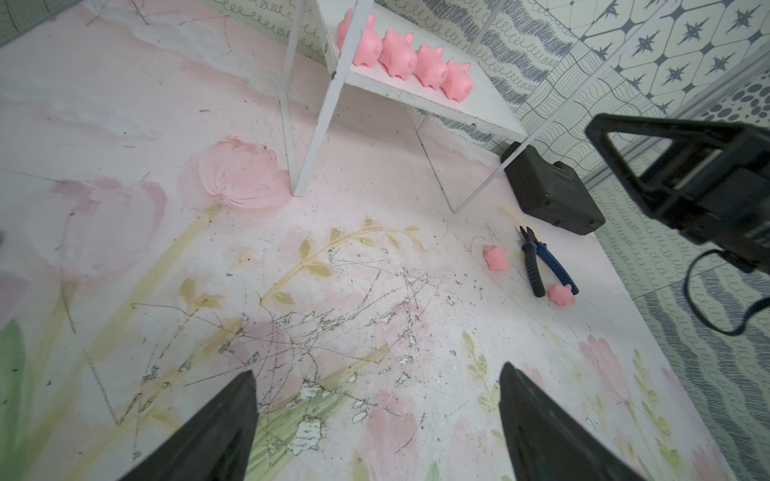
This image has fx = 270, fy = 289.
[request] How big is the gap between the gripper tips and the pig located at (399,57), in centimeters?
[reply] Something like 25.6 cm.
